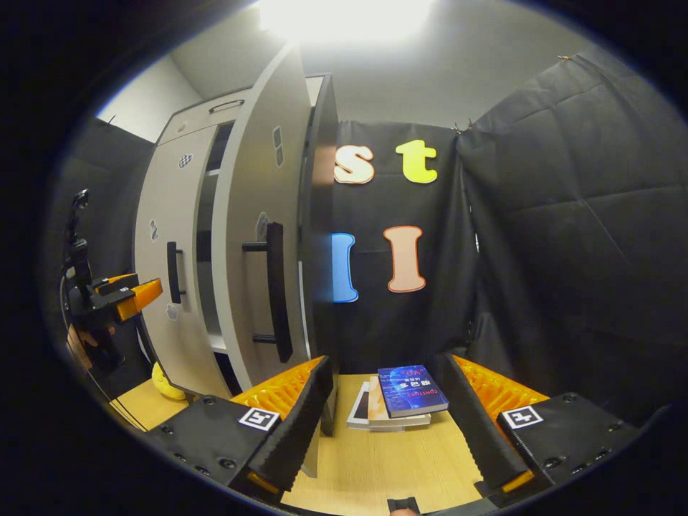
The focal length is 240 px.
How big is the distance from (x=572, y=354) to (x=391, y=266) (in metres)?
0.833

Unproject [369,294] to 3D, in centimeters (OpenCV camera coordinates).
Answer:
(11.0, 18.6, 100.6)

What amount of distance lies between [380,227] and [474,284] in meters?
0.527

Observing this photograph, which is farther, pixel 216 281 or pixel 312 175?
pixel 312 175

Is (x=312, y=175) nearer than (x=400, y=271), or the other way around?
(x=312, y=175)

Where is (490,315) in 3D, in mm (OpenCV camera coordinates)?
(635, 293, 837)

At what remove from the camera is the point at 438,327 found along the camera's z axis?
98.5 cm

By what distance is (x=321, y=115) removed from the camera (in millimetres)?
408

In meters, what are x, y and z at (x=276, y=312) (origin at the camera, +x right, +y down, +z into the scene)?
(-0.061, 0.053, 0.193)

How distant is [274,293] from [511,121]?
0.985 metres

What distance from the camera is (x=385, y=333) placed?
99.8cm

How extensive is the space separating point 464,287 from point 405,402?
2.151 feet

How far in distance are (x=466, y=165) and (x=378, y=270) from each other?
2.401 ft

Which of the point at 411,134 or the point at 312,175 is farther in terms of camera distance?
the point at 411,134

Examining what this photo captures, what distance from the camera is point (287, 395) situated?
9.5 cm

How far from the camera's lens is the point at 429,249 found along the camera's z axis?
1011 mm

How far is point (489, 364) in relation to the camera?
0.763 meters

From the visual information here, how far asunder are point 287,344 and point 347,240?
817 mm

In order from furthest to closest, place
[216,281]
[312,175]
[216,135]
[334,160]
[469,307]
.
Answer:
1. [469,307]
2. [334,160]
3. [216,135]
4. [312,175]
5. [216,281]

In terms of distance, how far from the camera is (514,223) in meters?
0.628

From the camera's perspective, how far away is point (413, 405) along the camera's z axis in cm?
49.5

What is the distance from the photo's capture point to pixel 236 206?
179 mm

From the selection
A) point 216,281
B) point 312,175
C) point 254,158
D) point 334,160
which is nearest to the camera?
point 216,281
